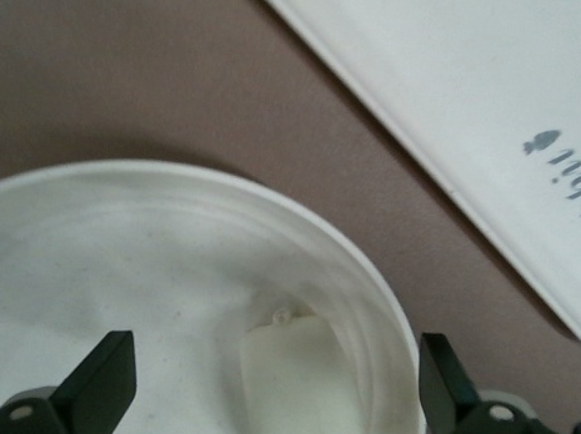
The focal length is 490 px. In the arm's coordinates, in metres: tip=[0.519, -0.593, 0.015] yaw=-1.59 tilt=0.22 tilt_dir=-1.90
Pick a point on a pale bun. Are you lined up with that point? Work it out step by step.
Pale bun: at (296, 385)
Going straight down, the gripper lands at: (277, 361)
Gap right in the image ~ 0.005 m
Gap up in the image ~ -0.002 m
Image right, in the arm's axes = (cos(yaw), sin(yaw)) = (cos(-1.59), sin(-1.59)) = (-0.019, -1.000)
Image up, in the arm's axes = (-sin(yaw), cos(yaw)) = (1.000, -0.019)
Move = gap right * image right + gap up * image up = 0.005 * (-0.019, -1.000) + (-0.002) * (1.000, -0.019) = (-0.002, -0.005) m
Goal = tip + move = (0.519, -0.593) + (-0.002, -0.005) = (0.517, -0.598) m
Distance to move = sqrt((-0.002)**2 + (-0.005)**2) = 0.005 m
Lined up (within 0.02 m)? 0.005 < 0.02, so yes
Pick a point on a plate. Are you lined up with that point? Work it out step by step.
Plate: at (91, 247)
Going straight down, the gripper lands at: (277, 361)
Gap right in the image ~ -0.058 m
Gap up in the image ~ 0.042 m
Image right, in the arm's axes = (cos(yaw), sin(yaw)) = (cos(-1.59), sin(-1.59)) = (-0.019, -1.000)
Image up, in the arm's axes = (-sin(yaw), cos(yaw)) = (1.000, -0.019)
Move = gap right * image right + gap up * image up = -0.058 * (-0.019, -1.000) + 0.042 * (1.000, -0.019) = (0.043, 0.057) m
Goal = tip + move = (0.519, -0.593) + (0.043, 0.057) = (0.562, -0.536) m
Distance to move = sqrt(0.043**2 + 0.057**2) = 0.071 m
Lined up (within 0.02 m)? 0.071 >= 0.02, so no
